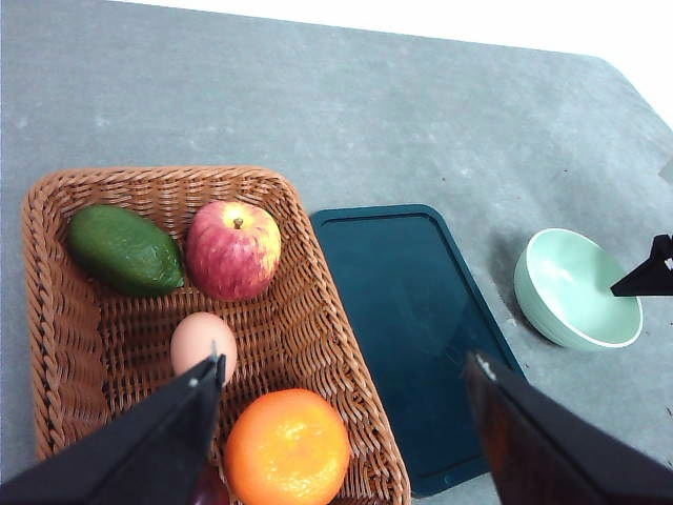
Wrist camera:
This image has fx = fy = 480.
To keep the red-yellow apple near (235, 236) in the shot while discarding one half, right or left, which half goes?
A) right
B) left
A
Measured horizontally, which is nearer the right border of the photo: the green fruit near (124, 251) or the red-yellow apple?
A) the green fruit
B) the red-yellow apple
B
